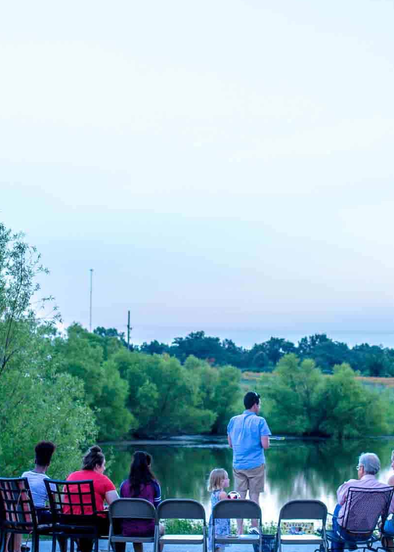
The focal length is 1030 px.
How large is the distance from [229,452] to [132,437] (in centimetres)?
1425

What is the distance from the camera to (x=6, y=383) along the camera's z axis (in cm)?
2179

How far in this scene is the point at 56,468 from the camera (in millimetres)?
22595

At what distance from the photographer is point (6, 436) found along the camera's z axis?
21594 millimetres

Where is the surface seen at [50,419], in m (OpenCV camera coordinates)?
(-3.13, 3.06, 22.30)

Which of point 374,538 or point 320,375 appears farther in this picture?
point 320,375

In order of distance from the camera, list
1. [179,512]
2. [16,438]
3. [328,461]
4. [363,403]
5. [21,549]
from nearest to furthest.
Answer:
[179,512] < [21,549] < [16,438] < [328,461] < [363,403]

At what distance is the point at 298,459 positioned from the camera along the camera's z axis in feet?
163

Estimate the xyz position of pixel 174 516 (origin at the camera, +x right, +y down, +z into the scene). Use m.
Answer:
(-0.20, 2.14, 9.29)

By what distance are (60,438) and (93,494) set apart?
13257 mm

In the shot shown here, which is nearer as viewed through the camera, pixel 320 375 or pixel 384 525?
pixel 384 525

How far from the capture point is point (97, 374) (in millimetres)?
61600

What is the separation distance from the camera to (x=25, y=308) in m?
22.4

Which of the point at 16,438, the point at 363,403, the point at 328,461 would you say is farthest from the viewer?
the point at 363,403

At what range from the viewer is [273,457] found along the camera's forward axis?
5084 cm

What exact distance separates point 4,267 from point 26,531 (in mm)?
13496

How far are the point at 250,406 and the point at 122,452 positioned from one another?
45.4 meters

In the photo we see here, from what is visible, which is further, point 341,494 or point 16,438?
point 16,438

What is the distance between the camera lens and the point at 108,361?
65.9m

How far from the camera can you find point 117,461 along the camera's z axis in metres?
47.0

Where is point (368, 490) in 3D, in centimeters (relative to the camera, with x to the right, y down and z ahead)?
(156, 195, 938)

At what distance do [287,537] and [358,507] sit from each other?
2.76 feet

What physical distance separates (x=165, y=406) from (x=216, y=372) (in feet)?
23.4
